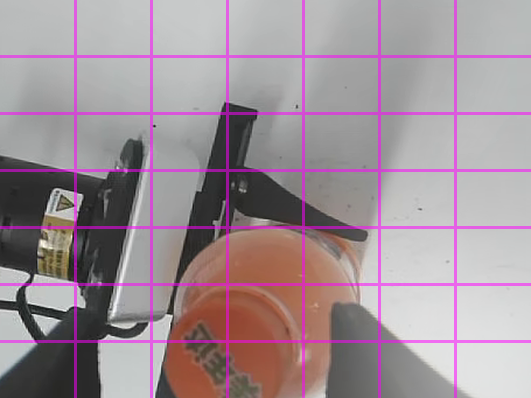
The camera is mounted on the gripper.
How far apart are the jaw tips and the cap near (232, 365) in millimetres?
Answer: 11
